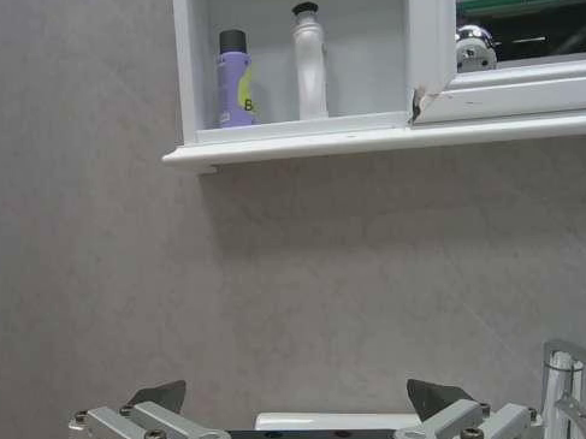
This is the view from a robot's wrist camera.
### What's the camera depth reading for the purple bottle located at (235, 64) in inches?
23.1 in or so.

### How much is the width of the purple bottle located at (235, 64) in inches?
I'd estimate 1.6 in.

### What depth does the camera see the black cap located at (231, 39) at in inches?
Looks like 23.1 in.

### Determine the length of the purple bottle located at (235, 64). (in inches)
Roughly 4.6 in.

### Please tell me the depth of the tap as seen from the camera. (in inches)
That's 21.6 in.

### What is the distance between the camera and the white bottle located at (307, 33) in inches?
I'd say 23.0 in.

